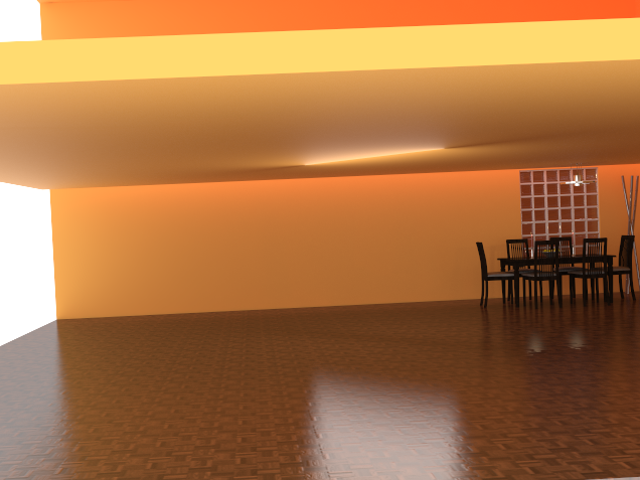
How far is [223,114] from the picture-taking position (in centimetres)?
477

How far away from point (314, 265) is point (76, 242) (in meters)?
3.19

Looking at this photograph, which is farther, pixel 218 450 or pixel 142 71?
pixel 218 450

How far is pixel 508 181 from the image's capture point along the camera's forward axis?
12.2 meters

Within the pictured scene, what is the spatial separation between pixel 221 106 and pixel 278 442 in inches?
68.0

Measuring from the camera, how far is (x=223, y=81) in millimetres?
3702

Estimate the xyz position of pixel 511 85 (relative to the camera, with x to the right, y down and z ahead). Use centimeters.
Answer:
(90, -73, 424)

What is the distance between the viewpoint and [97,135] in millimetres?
5461

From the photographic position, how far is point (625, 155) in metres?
10.0

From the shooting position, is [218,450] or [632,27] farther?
[218,450]

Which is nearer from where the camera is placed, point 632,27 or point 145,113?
point 632,27

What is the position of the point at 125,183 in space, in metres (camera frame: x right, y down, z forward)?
(-2.38, -0.69, 10.83)

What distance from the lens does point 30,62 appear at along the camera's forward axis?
3514mm

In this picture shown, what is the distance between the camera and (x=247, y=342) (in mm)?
8562

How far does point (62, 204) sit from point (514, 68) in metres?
9.04

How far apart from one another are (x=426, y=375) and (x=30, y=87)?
3.70 metres

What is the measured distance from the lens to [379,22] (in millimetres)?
12065

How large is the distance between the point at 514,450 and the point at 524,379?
1.87m

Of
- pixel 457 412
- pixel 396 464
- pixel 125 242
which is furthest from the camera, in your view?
pixel 125 242

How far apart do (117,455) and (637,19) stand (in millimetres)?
3103

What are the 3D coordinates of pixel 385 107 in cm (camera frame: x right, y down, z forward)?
(35, -71, 481)

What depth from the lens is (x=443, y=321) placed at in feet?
31.8

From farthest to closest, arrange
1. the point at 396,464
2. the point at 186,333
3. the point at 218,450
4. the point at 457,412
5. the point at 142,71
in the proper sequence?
the point at 186,333 > the point at 457,412 > the point at 218,450 > the point at 396,464 > the point at 142,71
